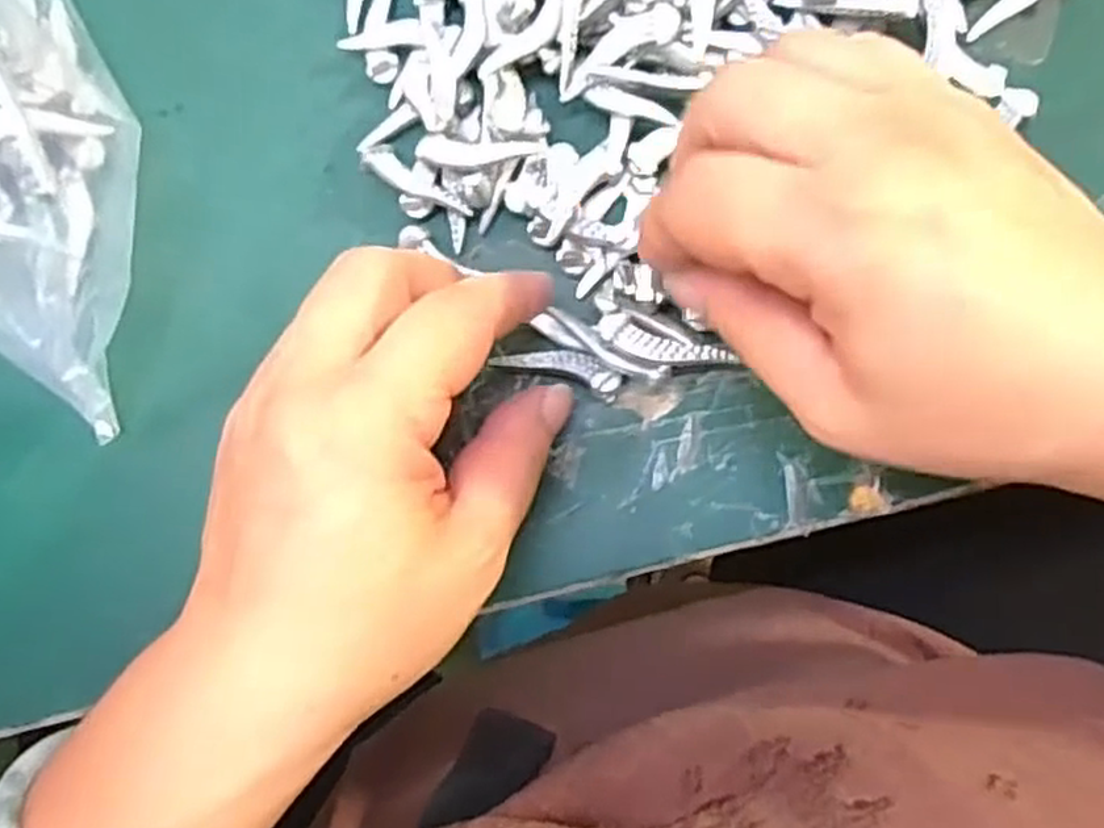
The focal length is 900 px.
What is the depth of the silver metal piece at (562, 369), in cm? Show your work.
Endpoints: (492, 355), (620, 386)
Physical span: about 3.8 cm
Span in the image = sqrt((620 - 492)^2 + (386 - 355)^2) = 132 px
Depth = focal length * physical span / span in the image = 900 * 3.8 / 132 = 25.9 cm
